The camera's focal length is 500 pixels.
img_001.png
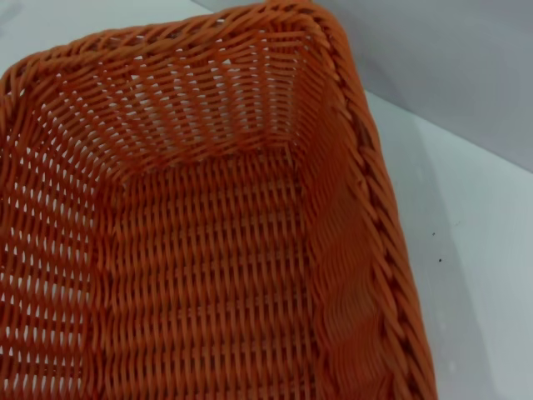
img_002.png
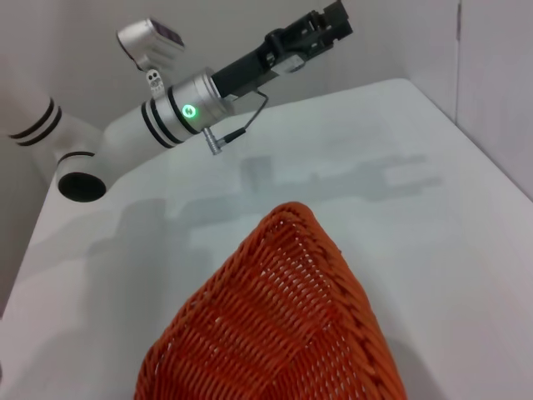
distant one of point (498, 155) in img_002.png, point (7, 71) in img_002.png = point (498, 155) in img_002.png
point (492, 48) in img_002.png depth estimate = 58.3 cm
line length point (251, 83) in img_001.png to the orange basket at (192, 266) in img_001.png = 12.1 cm
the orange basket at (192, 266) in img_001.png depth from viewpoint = 32.3 cm
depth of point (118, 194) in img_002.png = 75.1 cm
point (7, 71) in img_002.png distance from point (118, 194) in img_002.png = 30.2 cm
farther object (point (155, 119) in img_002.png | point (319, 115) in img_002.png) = point (319, 115) in img_002.png
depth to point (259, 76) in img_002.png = 52.0 cm
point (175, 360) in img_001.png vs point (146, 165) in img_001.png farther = point (146, 165) in img_001.png
